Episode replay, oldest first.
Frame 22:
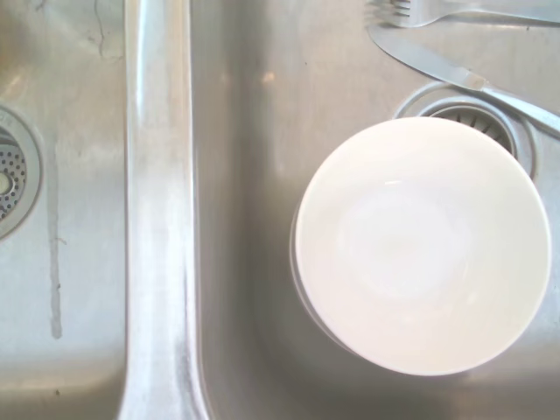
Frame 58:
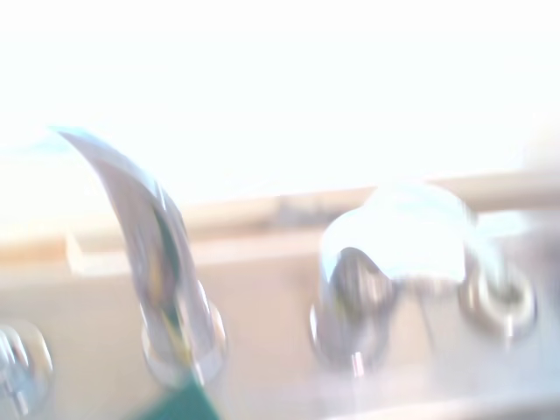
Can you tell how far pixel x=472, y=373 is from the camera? 32.7 centimetres
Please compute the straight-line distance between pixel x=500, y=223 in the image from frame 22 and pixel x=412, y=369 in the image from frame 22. 10.5 centimetres
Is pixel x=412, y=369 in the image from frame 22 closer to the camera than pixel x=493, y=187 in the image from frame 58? Yep
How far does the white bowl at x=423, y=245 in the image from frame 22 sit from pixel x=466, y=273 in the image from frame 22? 3.2 centimetres
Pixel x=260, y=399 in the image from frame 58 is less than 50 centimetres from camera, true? Yep
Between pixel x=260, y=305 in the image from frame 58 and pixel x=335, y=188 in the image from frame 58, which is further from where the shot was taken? Pixel x=335, y=188 in the image from frame 58
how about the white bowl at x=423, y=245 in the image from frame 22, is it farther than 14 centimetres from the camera Yep
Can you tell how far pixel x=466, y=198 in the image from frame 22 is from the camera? 33.3 centimetres
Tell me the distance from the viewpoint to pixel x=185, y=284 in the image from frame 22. 22.2 centimetres
